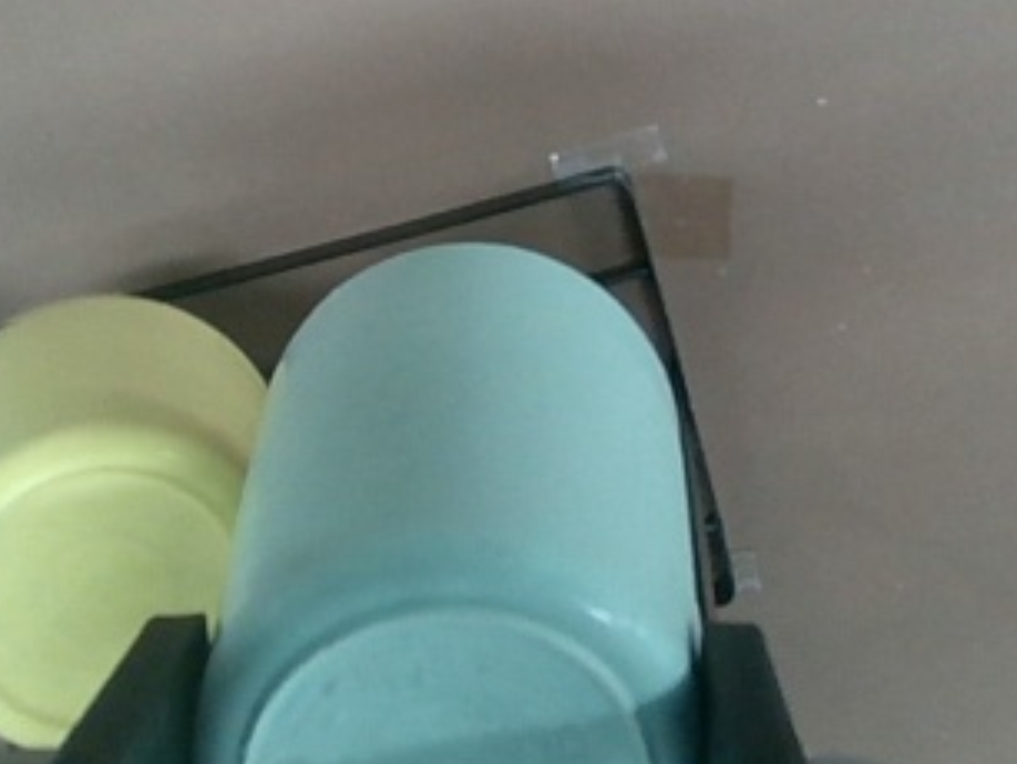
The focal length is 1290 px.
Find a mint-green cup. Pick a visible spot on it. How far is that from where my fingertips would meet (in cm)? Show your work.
Where the fingertips would meet: at (462, 685), depth ≈ 16.4 cm
Mint-green cup: at (447, 629), depth ≈ 13.4 cm
Ahead = object depth - fingertip depth = 13.4 - 16.4 = -3.0 cm
Right of the fingertips ≈ 0.0 cm
Down from the fingertips ≈ -1.7 cm
Straight-line distance = sqrt(ahead^2 + right^2 + down^2) = sqrt((-3.0)^2 + 0.0^2 + (-1.7)^2) = 3.4 cm
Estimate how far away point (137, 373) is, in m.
0.240
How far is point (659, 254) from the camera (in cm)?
35.3
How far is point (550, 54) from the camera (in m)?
0.339
